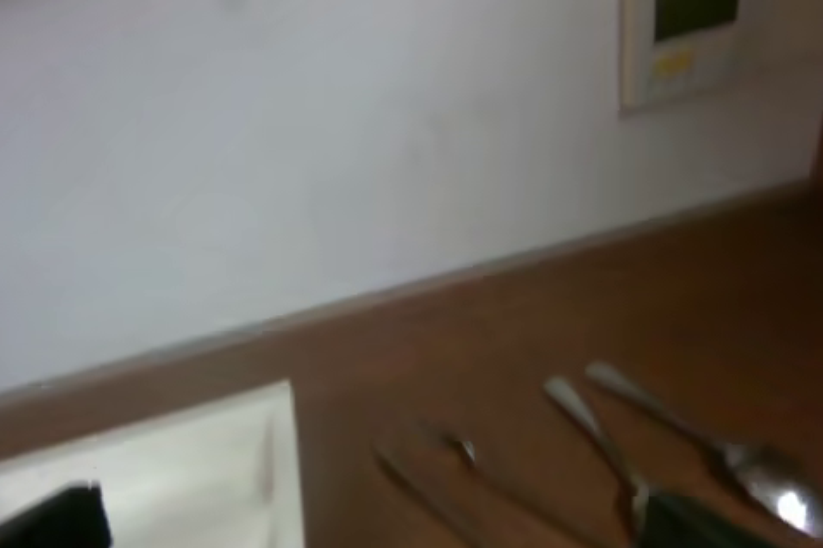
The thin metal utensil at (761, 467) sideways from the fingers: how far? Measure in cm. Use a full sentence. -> Laterally, the thin metal utensil at (761, 467) lies away from the gripper tips by 24.3cm right.
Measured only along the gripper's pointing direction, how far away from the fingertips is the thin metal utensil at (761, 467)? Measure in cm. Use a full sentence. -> Only counting the approach direction, the thin metal utensil at (761, 467) is forward of the fingertip plane by 20.2cm.
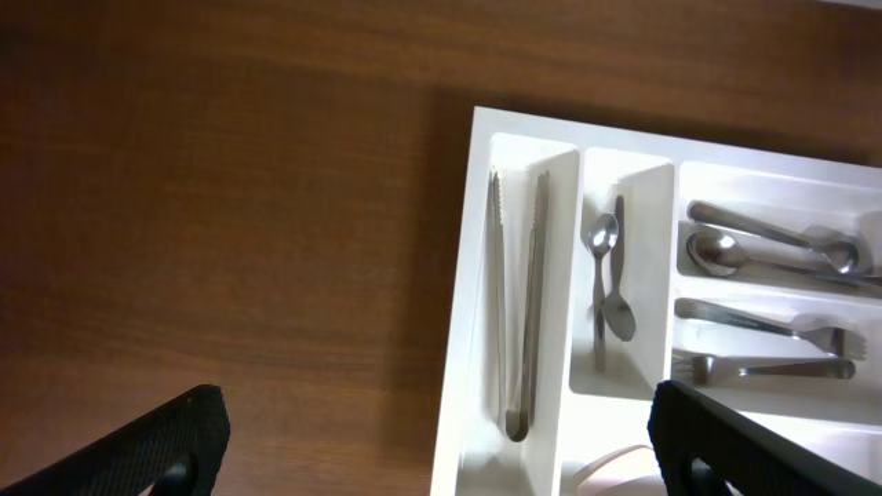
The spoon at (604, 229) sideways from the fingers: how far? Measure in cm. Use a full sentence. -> Laterally, the spoon at (604, 229) lies away from the gripper tips by 14.5cm right.
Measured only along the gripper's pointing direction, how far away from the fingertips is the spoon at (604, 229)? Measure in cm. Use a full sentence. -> Only counting the approach direction, the spoon at (604, 229) is forward of the fingertip plane by 29.9cm.
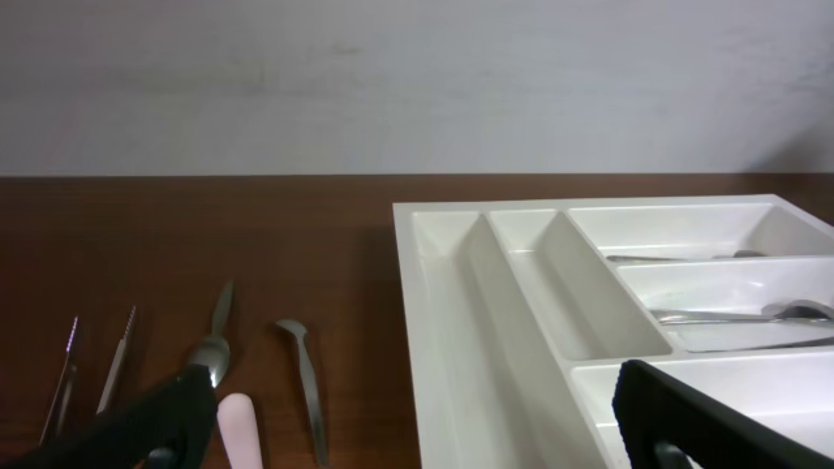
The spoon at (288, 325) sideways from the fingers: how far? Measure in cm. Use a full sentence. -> Laterally, the spoon at (288, 325) lies away from the gripper tips by 10.6cm left.
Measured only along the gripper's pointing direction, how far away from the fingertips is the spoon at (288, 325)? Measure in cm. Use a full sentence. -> Only counting the approach direction, the spoon at (288, 325) is forward of the fingertip plane by 20.8cm.
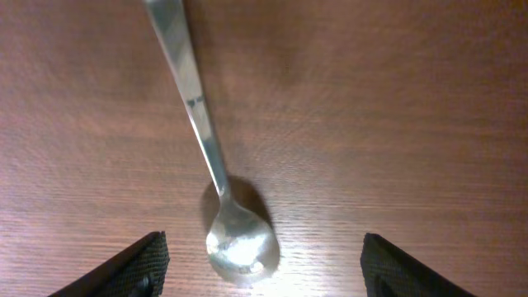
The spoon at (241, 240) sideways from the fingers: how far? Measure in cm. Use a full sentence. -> Laterally, the spoon at (241, 240) lies away from the gripper tips by 1.2cm left.
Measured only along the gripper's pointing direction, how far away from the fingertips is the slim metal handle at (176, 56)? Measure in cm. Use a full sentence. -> Only counting the approach direction, the slim metal handle at (176, 56) is forward of the fingertip plane by 8.1cm.
